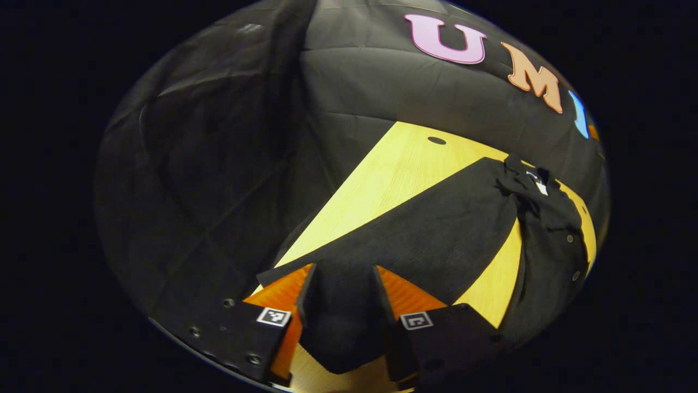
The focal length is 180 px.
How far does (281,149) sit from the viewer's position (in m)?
0.57

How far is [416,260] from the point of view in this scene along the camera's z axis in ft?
0.47

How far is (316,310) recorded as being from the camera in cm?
10.6

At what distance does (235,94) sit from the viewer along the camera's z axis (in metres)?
0.30

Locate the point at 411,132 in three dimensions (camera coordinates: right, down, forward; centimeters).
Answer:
(18.2, -21.4, 44.2)

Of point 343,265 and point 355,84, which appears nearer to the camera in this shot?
point 343,265

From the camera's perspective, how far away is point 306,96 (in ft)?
1.91

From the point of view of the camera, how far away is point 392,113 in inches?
21.07

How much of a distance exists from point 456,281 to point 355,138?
25.43 inches

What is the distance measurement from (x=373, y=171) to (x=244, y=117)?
0.41 meters

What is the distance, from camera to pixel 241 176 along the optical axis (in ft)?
1.43

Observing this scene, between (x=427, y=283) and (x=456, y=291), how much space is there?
3.4 cm

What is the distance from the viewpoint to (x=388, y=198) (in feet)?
0.70

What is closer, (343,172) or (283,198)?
(283,198)

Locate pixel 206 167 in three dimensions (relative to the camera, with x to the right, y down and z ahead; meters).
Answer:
(-0.359, -0.089, 0.317)

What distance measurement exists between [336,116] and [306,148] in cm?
19.9

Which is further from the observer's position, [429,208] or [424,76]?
[424,76]

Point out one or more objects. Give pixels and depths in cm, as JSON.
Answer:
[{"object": "yellow wooden table", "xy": [392, 169], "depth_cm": 27.0}]
